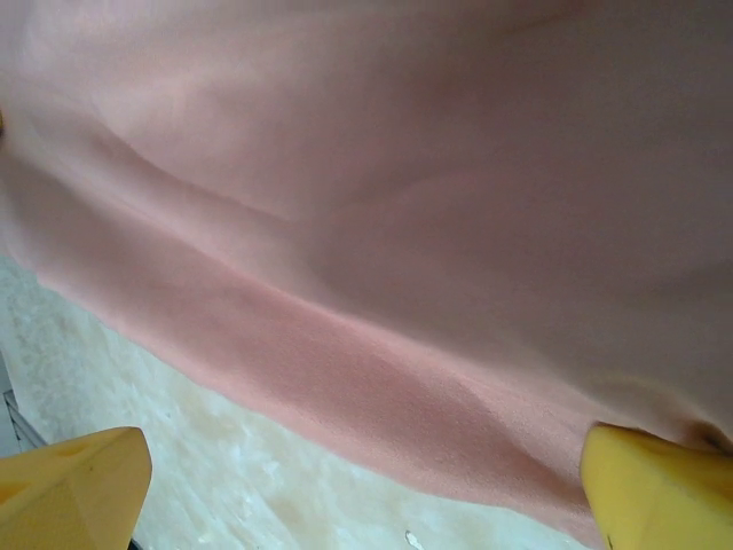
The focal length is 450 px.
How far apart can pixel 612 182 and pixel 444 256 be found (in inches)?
1.61

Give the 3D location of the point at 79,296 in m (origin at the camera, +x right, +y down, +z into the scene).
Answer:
(-0.166, 0.009, 0.258)

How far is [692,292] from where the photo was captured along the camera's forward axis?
3.36 inches

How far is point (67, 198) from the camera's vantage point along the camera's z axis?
26.7cm

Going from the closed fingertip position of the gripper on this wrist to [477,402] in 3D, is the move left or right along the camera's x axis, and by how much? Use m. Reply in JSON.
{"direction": "right", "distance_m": 0.030}

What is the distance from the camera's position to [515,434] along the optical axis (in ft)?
0.387

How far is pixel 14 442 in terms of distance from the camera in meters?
0.648

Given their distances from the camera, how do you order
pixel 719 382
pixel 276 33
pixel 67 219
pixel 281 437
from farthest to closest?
pixel 67 219
pixel 281 437
pixel 276 33
pixel 719 382

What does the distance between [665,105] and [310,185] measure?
9.2 cm

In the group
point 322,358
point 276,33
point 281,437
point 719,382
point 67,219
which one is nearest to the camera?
point 719,382

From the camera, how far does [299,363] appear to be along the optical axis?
0.162 meters

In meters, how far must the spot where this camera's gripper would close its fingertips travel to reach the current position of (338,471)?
0.095

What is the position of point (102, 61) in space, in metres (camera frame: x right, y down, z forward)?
(-0.120, -0.099, 0.202)

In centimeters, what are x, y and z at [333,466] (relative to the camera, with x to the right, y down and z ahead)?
(-1.3, 7.4, 17.9)

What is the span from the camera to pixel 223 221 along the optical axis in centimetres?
16.9

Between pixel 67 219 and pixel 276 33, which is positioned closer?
pixel 276 33

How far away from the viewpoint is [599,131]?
3.56 inches

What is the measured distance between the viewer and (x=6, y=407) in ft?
2.074

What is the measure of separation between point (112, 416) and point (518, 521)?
322 mm

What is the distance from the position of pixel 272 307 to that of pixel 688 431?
133 mm

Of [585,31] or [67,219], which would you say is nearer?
[585,31]

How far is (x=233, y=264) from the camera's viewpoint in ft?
0.587

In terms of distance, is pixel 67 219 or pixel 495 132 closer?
pixel 495 132

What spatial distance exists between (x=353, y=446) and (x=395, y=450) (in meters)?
0.017

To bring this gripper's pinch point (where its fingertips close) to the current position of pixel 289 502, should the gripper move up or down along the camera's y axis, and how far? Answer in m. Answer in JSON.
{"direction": "down", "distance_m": 0.068}

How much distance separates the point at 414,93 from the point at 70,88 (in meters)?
0.210

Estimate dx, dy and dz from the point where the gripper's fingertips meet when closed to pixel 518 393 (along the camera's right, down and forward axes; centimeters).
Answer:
(3.8, -0.6, 2.1)
